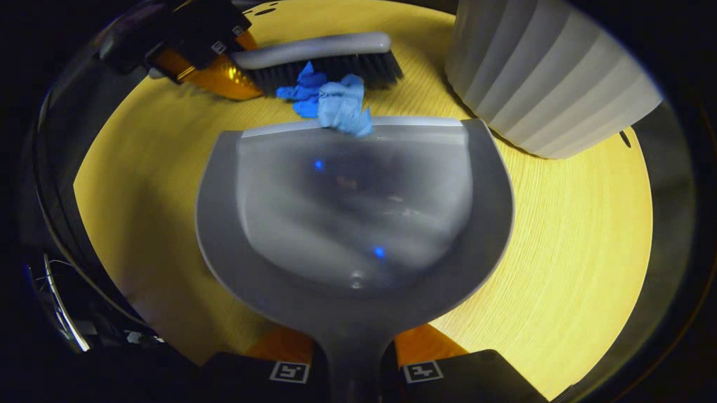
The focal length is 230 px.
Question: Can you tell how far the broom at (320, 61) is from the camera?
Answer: About 0.143 m.

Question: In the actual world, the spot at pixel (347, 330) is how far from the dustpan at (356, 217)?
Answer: About 0.078 m.

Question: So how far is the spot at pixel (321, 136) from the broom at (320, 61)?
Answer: About 0.072 m.

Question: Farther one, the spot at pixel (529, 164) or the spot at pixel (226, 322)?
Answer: The spot at pixel (529, 164).

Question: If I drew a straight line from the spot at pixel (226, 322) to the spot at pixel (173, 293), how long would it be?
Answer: About 0.067 m.

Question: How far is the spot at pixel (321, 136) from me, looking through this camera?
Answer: About 0.153 m.

